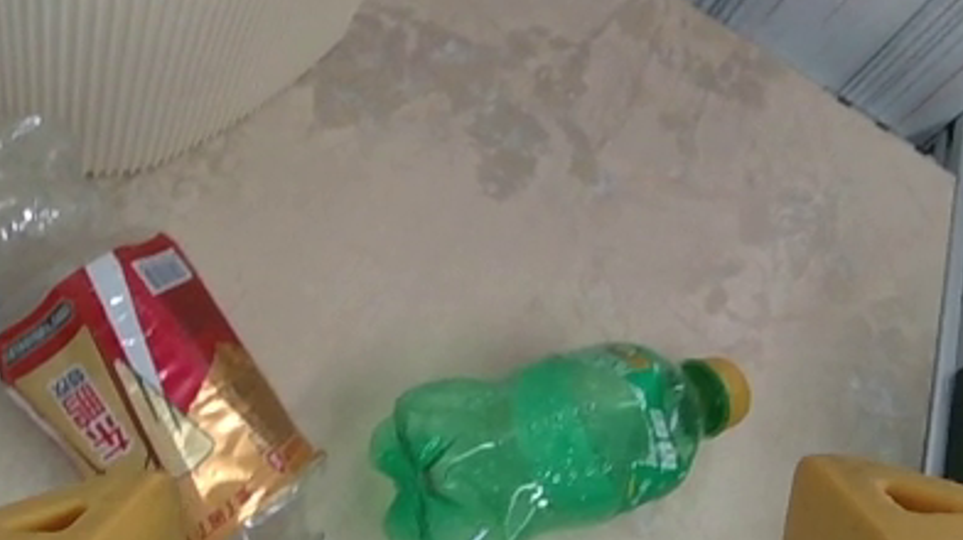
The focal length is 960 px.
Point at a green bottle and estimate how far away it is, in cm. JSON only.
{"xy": [541, 452], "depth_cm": 31.4}
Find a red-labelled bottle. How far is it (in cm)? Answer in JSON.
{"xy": [160, 396], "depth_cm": 27.6}
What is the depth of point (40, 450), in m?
0.31
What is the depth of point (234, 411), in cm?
28.7
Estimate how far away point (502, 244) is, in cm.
43.4
